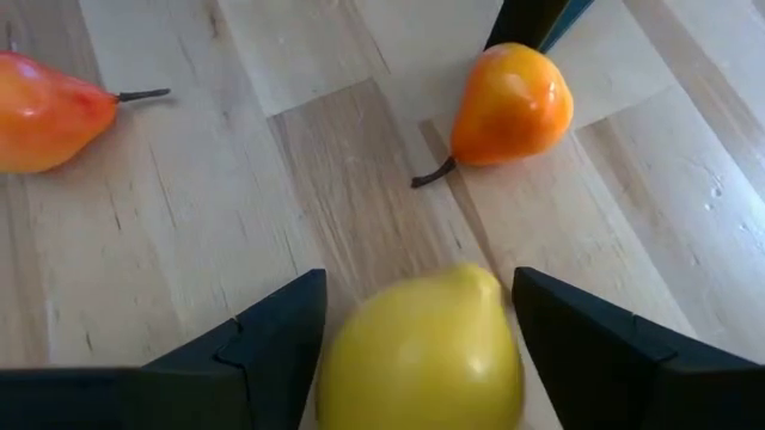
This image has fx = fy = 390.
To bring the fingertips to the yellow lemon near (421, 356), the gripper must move 0.004 metres to the left, 0.001 metres down and 0.029 metres back.
